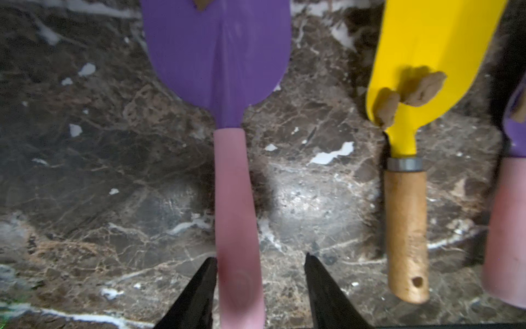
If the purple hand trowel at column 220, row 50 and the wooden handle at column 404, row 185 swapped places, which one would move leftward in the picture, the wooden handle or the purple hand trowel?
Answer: the wooden handle
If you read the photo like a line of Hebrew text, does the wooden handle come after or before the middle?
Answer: before
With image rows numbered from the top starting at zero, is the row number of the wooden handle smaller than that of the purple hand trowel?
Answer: no
